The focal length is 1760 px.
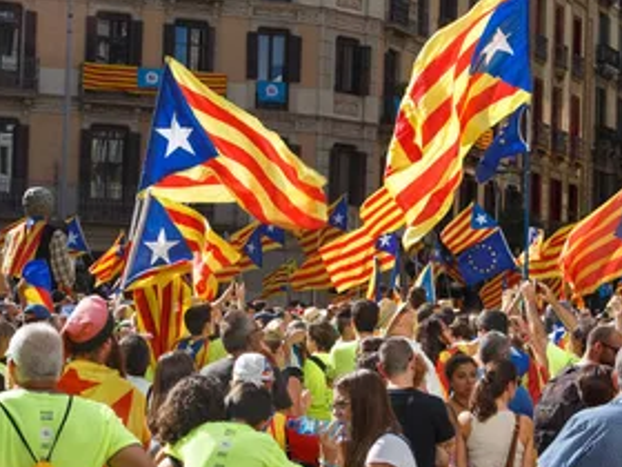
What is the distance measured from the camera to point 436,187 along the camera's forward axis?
1231cm

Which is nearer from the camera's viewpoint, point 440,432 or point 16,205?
point 440,432

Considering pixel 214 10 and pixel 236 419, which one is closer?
pixel 236 419

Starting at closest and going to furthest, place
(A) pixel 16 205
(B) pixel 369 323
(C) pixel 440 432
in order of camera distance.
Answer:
(C) pixel 440 432
(B) pixel 369 323
(A) pixel 16 205

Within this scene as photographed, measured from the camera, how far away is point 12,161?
41.8 m

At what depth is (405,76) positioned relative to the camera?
154 feet

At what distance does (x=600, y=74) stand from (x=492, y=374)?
177ft

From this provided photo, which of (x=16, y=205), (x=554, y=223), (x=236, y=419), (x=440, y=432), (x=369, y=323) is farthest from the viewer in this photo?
(x=554, y=223)

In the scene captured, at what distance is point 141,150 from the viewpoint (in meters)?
42.9

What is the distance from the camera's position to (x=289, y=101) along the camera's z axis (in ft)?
144

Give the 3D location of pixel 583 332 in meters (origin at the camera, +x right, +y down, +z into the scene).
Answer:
(1.80, 0.65, 11.61)

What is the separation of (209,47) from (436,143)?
31093 millimetres

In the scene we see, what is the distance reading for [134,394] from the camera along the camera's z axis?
801 cm

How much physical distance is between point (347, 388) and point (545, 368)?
4.39 m

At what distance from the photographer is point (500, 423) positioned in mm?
9281

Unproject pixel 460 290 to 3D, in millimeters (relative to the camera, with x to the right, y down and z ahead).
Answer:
(3955, 1494, 46365)

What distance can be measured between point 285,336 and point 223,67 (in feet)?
103

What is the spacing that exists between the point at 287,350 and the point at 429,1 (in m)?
37.7

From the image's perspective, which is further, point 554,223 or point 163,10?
point 554,223

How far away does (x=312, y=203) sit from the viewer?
41.0 ft

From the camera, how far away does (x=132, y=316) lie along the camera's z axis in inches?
587

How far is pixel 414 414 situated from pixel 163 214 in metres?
3.65

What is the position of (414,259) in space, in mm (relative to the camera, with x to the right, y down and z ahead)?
(2151, 532, 36621)
